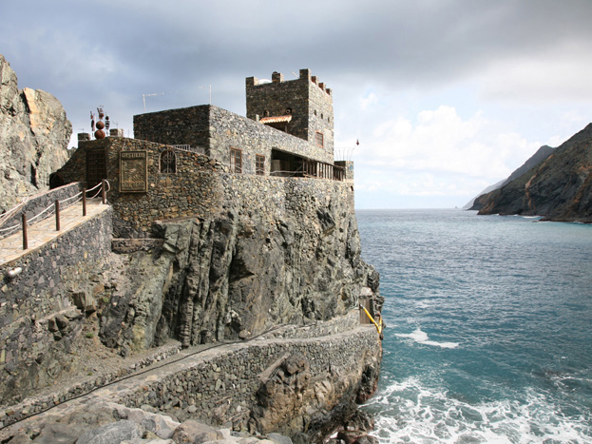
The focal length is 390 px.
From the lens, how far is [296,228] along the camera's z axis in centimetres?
2489

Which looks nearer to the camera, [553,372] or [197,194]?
[197,194]

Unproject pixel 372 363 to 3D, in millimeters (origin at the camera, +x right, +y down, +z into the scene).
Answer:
(5183, 9655, 26655)

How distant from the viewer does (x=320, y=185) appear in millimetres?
28083

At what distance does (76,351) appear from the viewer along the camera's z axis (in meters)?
14.9

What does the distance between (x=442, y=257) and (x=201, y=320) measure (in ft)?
221

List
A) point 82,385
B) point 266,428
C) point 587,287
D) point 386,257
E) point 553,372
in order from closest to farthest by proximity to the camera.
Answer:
point 82,385 → point 266,428 → point 553,372 → point 587,287 → point 386,257

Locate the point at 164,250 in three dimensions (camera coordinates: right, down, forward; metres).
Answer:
(-6.31, 1.37, 18.68)

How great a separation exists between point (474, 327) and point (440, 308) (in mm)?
6179

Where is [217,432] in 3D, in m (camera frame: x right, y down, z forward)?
(-2.40, 6.39, 11.83)

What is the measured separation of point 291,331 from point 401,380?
1059 centimetres

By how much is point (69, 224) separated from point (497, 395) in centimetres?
2660

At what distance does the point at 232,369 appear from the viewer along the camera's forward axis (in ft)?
60.0

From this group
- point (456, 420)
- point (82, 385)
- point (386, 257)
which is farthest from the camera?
point (386, 257)

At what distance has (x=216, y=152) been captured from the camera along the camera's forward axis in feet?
74.5

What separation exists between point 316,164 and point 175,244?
15.2 meters

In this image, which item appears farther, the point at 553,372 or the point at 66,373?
the point at 553,372

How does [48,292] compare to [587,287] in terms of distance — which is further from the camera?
[587,287]

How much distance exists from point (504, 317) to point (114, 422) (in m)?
39.2

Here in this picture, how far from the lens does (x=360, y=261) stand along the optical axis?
1335 inches

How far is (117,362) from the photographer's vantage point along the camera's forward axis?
15.5 m

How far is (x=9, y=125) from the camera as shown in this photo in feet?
87.6

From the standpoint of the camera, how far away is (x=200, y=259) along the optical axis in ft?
63.3
